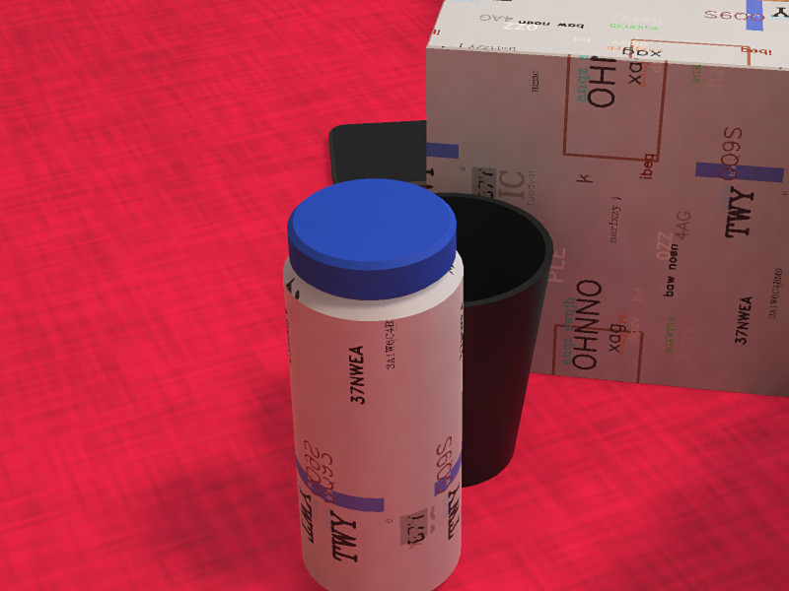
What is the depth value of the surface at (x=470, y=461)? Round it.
63 centimetres

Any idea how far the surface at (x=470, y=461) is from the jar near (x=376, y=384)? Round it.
12 centimetres

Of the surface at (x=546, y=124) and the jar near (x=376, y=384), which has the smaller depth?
the jar near (x=376, y=384)

